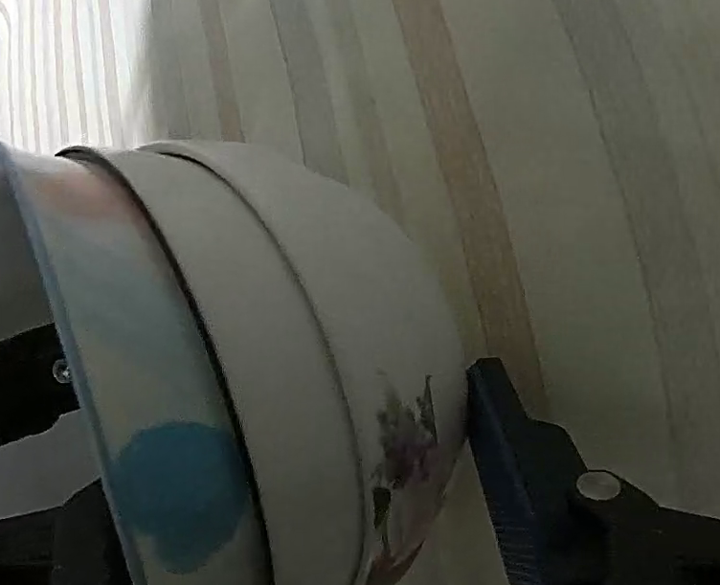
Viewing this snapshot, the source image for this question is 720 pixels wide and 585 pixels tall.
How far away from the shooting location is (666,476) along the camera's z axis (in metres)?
0.114

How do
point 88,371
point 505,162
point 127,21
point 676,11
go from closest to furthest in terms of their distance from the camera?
point 88,371, point 676,11, point 505,162, point 127,21

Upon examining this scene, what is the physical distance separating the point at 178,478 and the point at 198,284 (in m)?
0.026

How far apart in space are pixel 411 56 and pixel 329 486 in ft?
0.352

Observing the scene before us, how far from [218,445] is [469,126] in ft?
0.314

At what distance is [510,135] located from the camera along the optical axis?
12.6cm

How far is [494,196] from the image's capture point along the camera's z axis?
0.433 feet

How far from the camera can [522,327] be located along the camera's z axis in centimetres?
13.4

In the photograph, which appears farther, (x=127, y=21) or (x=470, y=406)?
(x=127, y=21)

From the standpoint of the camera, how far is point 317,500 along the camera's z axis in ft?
0.261

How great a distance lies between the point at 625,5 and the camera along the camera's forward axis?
100 mm

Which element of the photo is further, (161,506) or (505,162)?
(505,162)

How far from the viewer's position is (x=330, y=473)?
81mm

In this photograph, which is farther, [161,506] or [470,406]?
[470,406]

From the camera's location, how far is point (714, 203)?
0.320ft

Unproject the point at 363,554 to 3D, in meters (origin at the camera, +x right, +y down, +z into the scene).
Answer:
(0.000, 0.043, 0.088)

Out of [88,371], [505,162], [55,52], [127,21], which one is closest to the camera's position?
[88,371]

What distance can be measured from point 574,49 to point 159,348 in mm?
101

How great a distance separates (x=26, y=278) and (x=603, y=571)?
14.2cm

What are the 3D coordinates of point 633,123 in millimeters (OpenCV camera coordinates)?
(56, -33, 106)

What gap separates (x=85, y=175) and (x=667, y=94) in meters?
0.108

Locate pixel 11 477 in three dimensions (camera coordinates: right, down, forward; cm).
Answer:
(-9.9, 5.7, 14.1)

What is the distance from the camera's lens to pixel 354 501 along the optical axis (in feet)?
0.277
